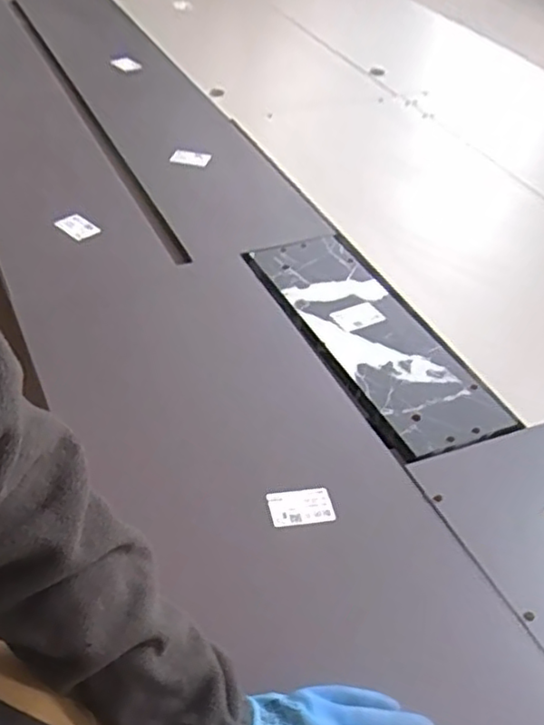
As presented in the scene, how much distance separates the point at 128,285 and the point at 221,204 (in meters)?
0.23

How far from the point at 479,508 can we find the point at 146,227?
62.9 centimetres

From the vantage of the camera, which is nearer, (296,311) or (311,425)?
(311,425)

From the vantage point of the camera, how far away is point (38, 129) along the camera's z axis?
1.27m

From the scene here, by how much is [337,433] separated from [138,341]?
1.028 ft

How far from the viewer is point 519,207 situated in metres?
1.11

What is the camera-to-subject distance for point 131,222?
3.341 ft

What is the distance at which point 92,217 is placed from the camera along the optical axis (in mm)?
1024

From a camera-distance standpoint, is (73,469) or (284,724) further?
(284,724)

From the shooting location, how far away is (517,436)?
2.366 ft

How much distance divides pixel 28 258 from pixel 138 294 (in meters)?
0.17

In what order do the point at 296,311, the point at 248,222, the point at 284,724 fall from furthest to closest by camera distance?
the point at 248,222, the point at 296,311, the point at 284,724

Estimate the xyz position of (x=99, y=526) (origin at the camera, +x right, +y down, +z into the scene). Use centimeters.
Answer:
(-9.9, 9.3, 35.2)

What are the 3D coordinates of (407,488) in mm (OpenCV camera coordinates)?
(134, 130, 648)

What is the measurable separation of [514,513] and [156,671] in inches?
16.22

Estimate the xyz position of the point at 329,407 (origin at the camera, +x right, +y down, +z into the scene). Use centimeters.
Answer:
(6.3, 5.8, 75.8)

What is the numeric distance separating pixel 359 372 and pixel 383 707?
418 mm

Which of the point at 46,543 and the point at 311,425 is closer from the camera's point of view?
the point at 46,543

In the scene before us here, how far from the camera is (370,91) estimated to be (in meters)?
1.52

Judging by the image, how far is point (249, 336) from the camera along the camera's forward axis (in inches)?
33.91

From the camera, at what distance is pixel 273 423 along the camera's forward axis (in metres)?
0.77

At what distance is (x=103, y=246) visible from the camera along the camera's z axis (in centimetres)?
98.3

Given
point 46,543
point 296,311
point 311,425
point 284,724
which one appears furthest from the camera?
point 296,311
